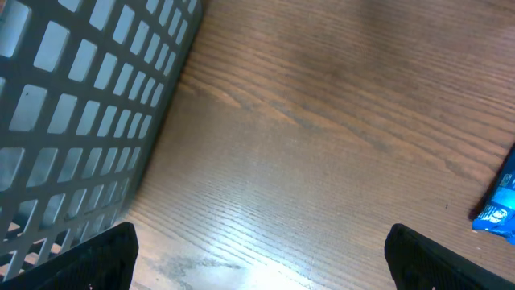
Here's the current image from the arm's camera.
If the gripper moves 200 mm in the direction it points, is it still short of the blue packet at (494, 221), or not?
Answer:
No.
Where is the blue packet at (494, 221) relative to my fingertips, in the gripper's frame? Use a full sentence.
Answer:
The hand-frame displacement from the fingertips to the blue packet at (494, 221) is 242 mm right, 114 mm down and 135 mm forward.
